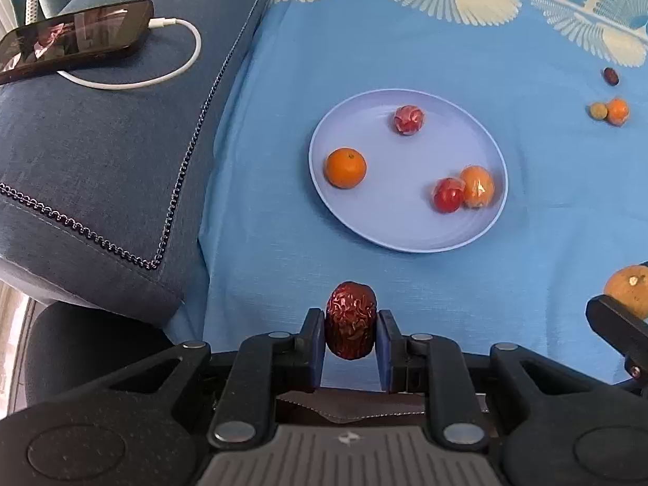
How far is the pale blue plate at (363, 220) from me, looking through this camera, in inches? 14.3 in.
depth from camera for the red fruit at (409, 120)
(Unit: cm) 40.2 cm.
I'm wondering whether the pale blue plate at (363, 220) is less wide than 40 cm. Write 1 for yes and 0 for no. 1
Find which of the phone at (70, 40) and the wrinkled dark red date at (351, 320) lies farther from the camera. The phone.
